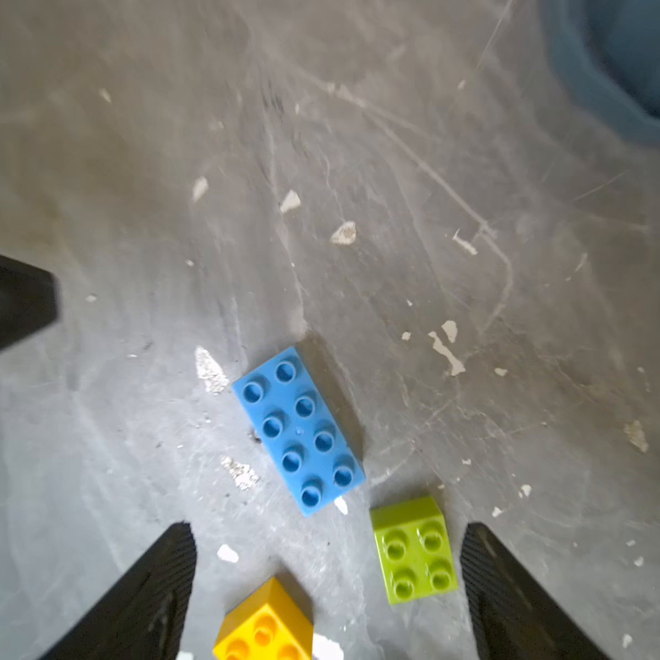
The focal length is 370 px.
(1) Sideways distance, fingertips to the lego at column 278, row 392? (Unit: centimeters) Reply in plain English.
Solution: Taken left-right from the claw, the lego at column 278, row 392 is located 2 cm to the left.
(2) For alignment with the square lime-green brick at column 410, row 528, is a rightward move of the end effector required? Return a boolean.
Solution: true
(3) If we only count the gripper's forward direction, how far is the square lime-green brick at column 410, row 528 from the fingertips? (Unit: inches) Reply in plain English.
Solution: The forward distance from the fingertips along the tool axis to the square lime-green brick at column 410, row 528 is 2 in.
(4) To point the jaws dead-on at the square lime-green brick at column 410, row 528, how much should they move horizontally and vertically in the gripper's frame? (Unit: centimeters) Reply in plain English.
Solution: To line the gripper up with the square lime-green brick at column 410, row 528 in its own frame, it should move 4 cm to the right and 5 cm down.
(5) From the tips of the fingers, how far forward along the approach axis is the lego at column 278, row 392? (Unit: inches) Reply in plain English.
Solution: The remaining forward travel before the fingers are even with the lego at column 278, row 392 is 3 in.
